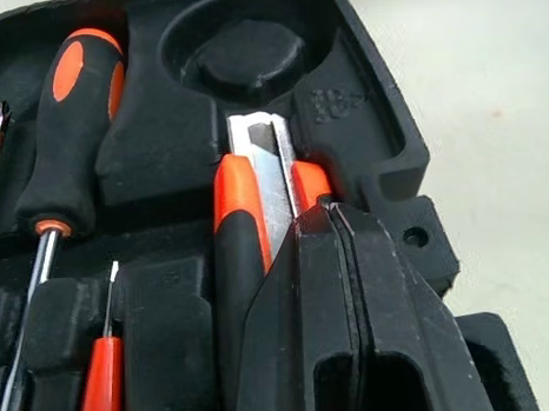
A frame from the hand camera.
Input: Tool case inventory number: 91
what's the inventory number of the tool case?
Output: 91
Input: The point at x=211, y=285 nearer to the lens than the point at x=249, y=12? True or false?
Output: True.
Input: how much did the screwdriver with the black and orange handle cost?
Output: Can't tell its price from a photo.
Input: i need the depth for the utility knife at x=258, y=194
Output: 4.2 inches.
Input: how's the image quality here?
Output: a bit soft, but usable
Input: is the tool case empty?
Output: no, there are tools in it
